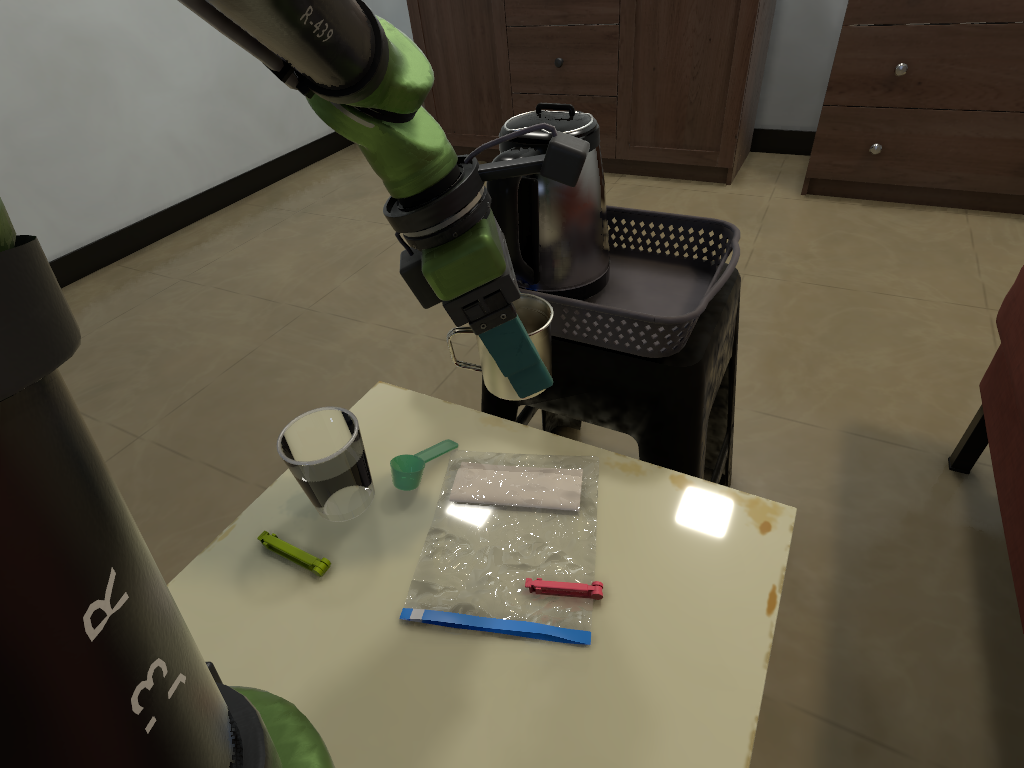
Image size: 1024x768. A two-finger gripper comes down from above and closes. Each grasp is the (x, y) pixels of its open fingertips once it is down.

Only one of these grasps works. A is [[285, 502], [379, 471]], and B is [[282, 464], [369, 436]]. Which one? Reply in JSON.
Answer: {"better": "B", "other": "slips"}

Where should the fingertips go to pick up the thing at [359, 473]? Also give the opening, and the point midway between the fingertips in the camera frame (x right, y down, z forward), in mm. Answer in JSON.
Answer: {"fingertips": [[282, 474], [370, 436]], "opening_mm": 90, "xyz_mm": [-184, 71, 560]}

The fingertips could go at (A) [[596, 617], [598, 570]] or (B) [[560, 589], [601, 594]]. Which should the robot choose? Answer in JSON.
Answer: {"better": "A", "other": "too_narrow"}

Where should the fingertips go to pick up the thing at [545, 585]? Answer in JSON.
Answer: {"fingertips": [[563, 608], [565, 576]]}

